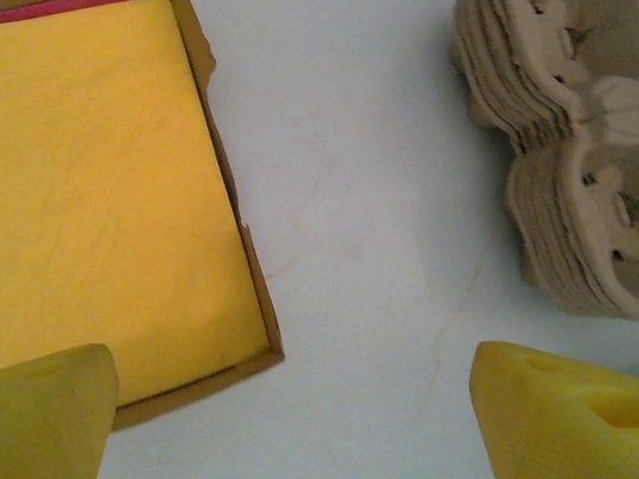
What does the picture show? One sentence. A light surface holds an open cardboard box of yellow, napkin-like sheets and a stack of molded pulp cartons, with two yellow gripper fingers at the bottom edge.
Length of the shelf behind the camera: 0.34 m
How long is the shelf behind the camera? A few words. 0.34 m long
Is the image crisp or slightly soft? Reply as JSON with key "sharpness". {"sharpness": "slightly soft"}
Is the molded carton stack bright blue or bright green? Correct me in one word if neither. Brown
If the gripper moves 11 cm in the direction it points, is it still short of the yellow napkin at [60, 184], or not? yes
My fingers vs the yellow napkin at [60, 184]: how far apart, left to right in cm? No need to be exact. 12 cm left
